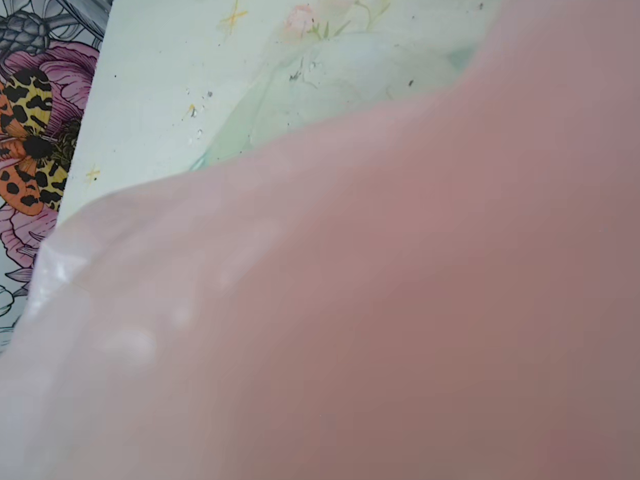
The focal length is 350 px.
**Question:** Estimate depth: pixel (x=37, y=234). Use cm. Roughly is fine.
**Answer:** About 39 cm from the camera.

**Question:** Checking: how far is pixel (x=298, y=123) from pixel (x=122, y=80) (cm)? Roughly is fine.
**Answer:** approx 23 cm

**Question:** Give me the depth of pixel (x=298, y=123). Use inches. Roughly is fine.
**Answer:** Pixel (x=298, y=123) sits about 9 in away.

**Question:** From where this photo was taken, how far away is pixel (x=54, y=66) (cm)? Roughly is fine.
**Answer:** That's 40 cm.

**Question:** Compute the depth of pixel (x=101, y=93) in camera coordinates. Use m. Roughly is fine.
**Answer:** Approximately 0.35 m.

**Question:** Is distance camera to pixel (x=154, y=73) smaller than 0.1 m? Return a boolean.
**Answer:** false

